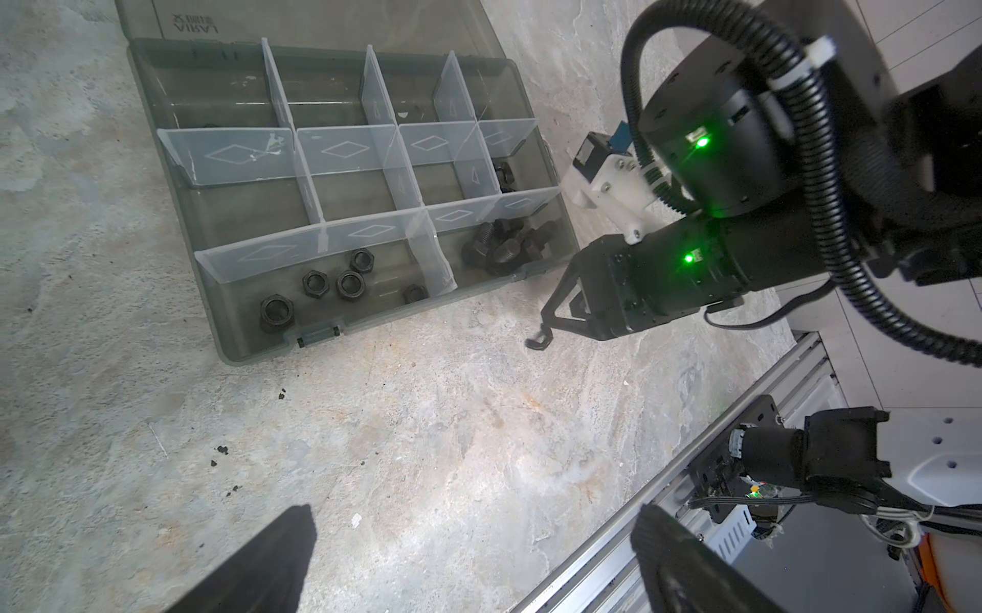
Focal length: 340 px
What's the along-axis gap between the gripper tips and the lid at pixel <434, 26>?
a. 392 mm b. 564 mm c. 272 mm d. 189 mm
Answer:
a.
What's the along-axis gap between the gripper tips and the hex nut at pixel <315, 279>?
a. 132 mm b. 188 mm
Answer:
b.
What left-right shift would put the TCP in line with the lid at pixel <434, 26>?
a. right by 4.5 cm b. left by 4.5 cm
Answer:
b.
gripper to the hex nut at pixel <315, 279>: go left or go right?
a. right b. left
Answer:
b.
